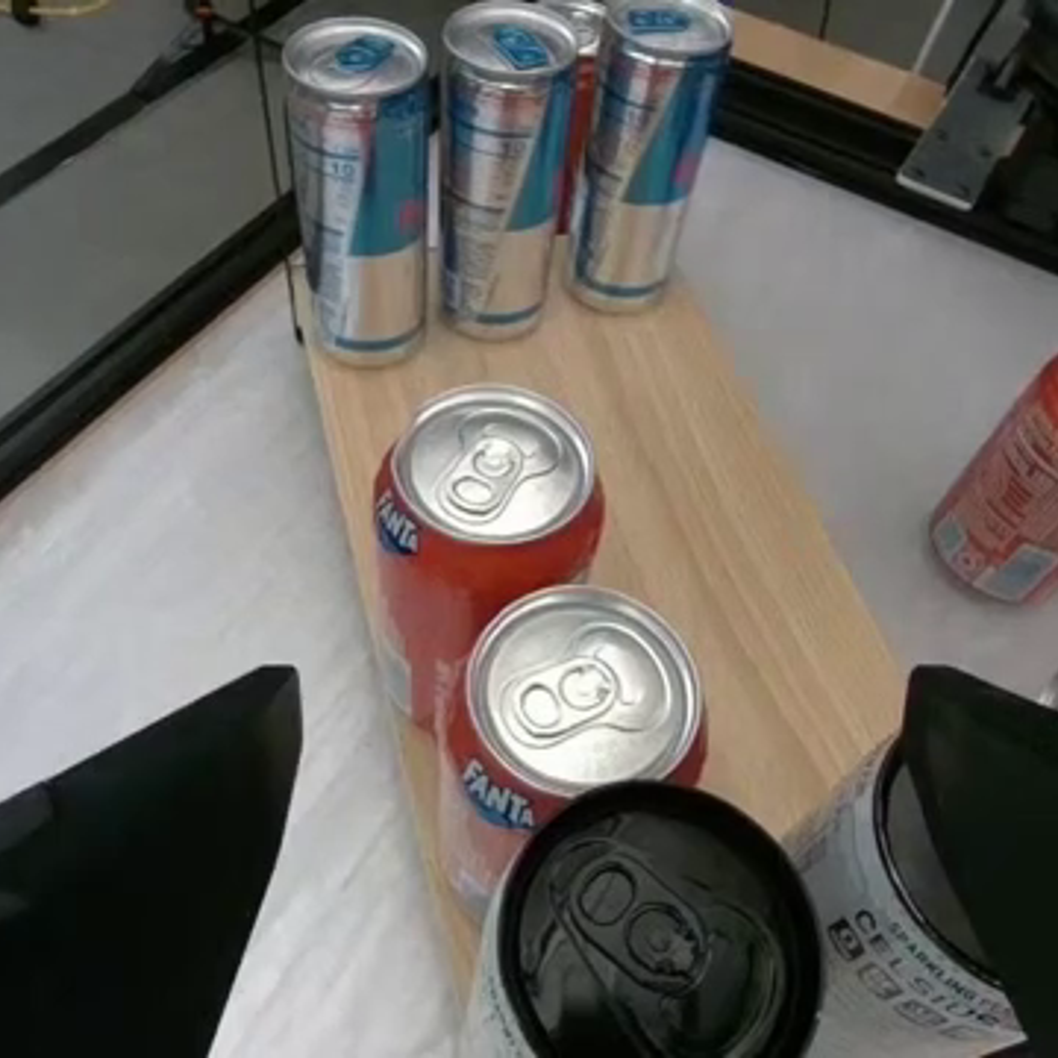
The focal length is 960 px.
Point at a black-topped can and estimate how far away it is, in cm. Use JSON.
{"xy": [648, 938], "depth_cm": 15.5}
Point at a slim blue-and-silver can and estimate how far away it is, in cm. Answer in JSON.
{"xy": [354, 57], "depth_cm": 33.9}
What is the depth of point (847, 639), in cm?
37.7
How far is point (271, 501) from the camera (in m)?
0.44
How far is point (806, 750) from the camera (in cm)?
34.6
